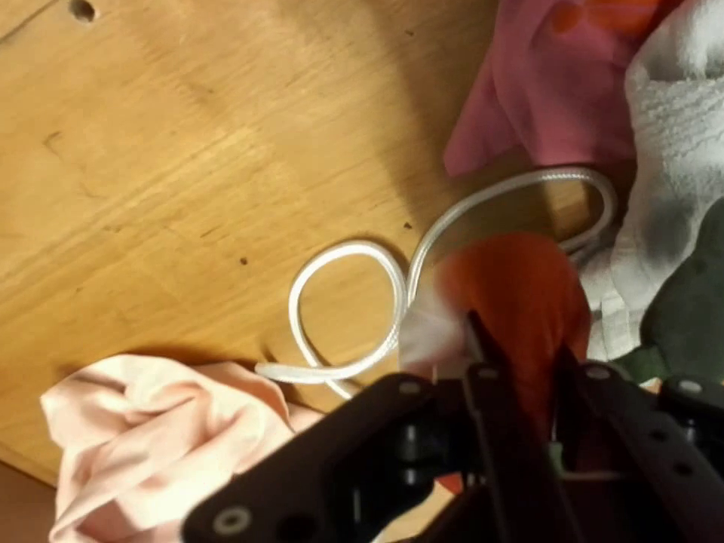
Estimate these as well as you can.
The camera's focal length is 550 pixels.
Comparing point <41, 360> with point <380, 219>, the nearer to the camera is point <380, 219>.
Between point <41, 26> and the peach cloth at <167, 437>, the one that lies farther from the camera is the peach cloth at <167, 437>.
In camera coordinates, point <108, 497> has a depth of 14 inches.
A straight line from the peach cloth at <167, 437> to point <41, 26> would be 9 inches long.
The distance from the camera to point <89, 221> is 12 inches.
